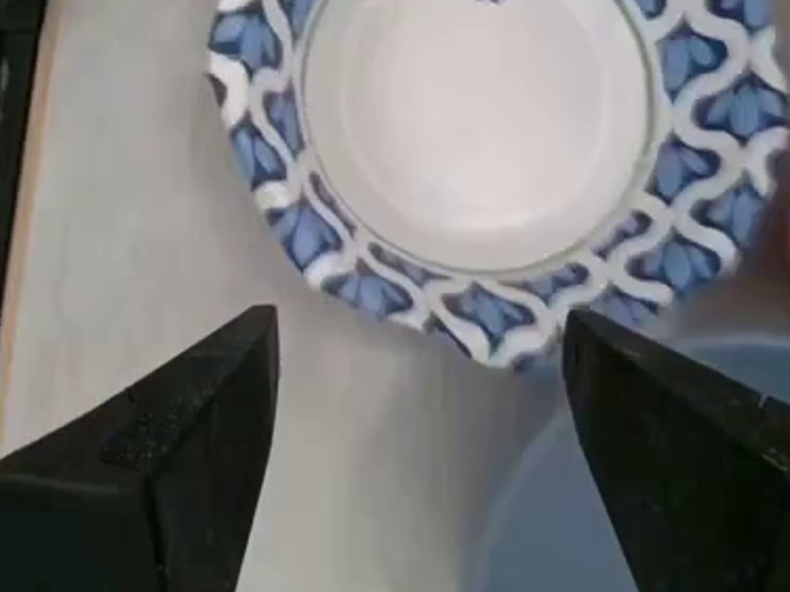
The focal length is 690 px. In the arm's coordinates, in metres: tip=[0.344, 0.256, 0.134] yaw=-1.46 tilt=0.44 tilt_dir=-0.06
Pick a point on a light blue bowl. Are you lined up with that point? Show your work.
Light blue bowl: at (548, 553)
Going straight down, the gripper lands at: (373, 309)
Error right in the picture ~ 0.056 m
Error up in the picture ~ -0.076 m
Picture right, in the arm's axes = (cos(yaw), sin(yaw)) = (cos(-1.46), sin(-1.46)) = (0.111, -0.994)
Picture up, in the arm's axes = (-sin(yaw), cos(yaw)) = (0.994, 0.111)
Move = error right * picture right + error up * picture up = 0.056 * (0.111, -0.994) + (-0.076) * (0.994, 0.111) = (-0.069, -0.064) m
Goal = tip + move = (0.344, 0.256) + (-0.069, -0.064) = (0.275, 0.192) m
Length of the move = sqrt((-0.069)**2 + (-0.064)**2) = 0.094 m
Lined up (within 0.02 m)? 0.094 >= 0.02, so no
